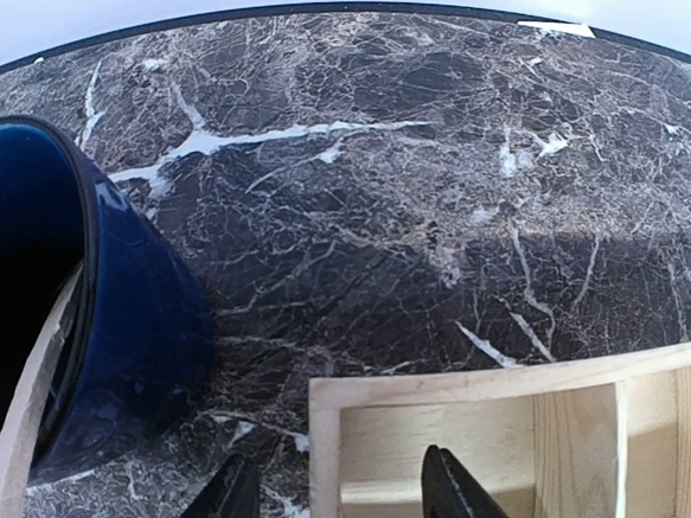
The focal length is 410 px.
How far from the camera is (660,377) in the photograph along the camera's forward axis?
13.4 cm

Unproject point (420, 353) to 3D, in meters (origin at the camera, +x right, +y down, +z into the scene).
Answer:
(0.027, 0.034, 0.141)

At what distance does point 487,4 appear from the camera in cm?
21.9

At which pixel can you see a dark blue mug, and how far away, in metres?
[91, 312], 0.058 metres

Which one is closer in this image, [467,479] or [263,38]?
[467,479]

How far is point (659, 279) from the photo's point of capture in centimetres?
15.0

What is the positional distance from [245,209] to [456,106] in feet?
0.347

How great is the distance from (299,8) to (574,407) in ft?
0.808

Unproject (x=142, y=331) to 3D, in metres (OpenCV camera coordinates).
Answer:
(-0.044, 0.016, 0.079)

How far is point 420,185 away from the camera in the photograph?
6.35 inches

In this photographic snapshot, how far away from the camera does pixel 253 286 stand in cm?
14.8

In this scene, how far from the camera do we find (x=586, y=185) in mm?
163

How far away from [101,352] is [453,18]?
0.227 m

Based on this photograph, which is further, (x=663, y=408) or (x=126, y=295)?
(x=663, y=408)

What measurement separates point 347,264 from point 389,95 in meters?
0.083

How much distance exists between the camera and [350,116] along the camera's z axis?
17.2 centimetres

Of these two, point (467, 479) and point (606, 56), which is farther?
point (606, 56)

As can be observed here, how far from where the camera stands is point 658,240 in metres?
0.156
